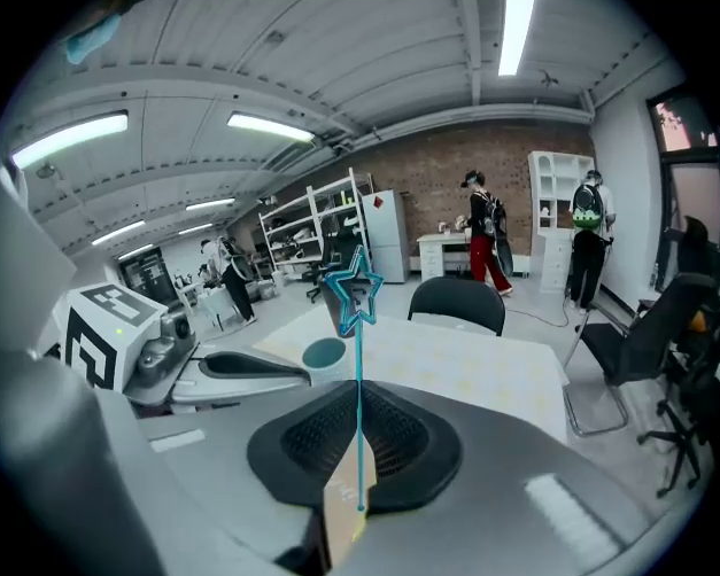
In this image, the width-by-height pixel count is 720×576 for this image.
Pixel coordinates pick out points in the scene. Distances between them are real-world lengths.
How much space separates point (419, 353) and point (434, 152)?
317.2 cm

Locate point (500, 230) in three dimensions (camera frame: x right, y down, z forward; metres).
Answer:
(1.587, -0.672, 1.615)

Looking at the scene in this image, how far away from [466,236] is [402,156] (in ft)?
5.69

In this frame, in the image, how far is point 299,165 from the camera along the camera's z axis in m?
3.05

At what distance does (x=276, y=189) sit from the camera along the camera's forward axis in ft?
13.41

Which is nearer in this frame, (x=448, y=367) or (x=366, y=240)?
(x=448, y=367)

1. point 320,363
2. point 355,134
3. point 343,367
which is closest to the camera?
point 343,367

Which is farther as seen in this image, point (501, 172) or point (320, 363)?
point (501, 172)

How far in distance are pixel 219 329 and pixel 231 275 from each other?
106.1 centimetres

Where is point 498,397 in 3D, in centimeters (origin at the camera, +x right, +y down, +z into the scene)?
(24.4, 19.0, 22.3)

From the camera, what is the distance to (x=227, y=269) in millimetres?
2380

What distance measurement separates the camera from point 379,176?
9.364ft

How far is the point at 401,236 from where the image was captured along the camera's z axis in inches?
105.96

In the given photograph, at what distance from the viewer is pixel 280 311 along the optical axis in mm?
2847

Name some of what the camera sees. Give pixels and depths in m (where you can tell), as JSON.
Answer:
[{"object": "thin blue star stick", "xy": [358, 339]}, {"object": "cup", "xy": [324, 353], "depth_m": 0.301}, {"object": "dark chair", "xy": [458, 303], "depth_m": 0.715}]

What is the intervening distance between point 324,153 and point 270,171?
3.969 ft

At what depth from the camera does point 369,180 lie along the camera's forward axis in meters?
2.92

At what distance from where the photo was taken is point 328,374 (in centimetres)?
23.4
